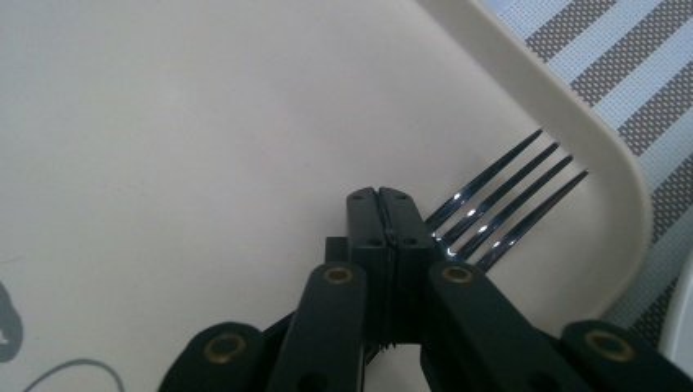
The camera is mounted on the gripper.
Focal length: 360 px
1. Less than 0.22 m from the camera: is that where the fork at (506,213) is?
Yes
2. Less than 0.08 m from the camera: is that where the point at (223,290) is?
No
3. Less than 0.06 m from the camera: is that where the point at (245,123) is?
No
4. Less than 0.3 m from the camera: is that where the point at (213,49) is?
Yes
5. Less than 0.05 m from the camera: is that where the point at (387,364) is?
No
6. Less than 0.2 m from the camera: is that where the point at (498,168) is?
Yes
